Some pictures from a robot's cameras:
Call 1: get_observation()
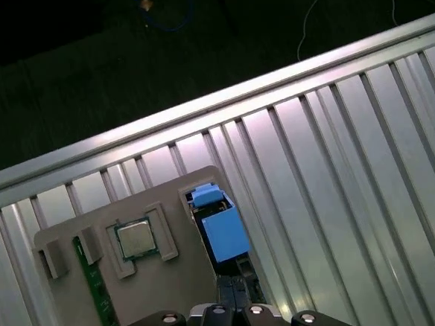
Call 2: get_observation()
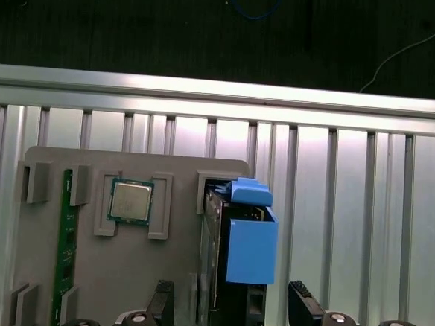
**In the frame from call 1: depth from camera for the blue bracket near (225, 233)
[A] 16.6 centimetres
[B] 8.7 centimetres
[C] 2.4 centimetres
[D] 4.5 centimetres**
A

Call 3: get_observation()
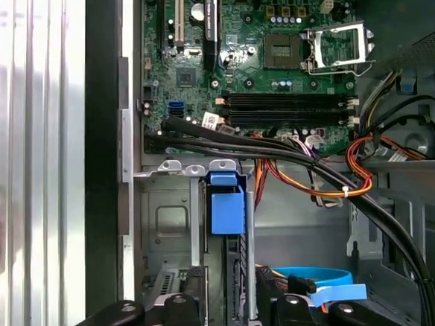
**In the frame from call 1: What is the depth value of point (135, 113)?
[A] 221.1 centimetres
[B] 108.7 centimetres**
B

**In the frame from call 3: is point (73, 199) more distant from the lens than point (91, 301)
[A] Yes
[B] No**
A

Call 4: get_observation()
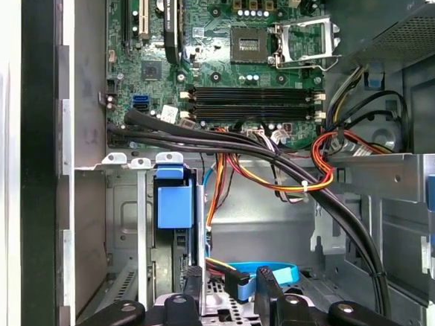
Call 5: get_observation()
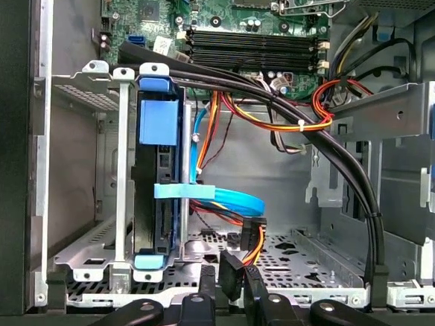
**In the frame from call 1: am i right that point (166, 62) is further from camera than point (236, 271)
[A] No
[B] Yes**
B

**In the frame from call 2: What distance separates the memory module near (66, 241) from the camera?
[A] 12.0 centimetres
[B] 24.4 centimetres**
B

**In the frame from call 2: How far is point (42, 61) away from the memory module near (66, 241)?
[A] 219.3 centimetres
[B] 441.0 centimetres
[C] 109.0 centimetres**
C

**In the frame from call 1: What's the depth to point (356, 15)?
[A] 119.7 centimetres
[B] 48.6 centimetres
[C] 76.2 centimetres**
A

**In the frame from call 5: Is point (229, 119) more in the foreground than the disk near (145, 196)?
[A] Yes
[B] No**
B

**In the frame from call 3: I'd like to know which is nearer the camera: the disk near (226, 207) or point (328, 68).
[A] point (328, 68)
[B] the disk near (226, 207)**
B

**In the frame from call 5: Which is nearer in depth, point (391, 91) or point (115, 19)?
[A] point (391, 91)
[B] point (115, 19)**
A

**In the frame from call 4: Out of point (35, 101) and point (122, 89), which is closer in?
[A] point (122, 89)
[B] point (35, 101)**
B

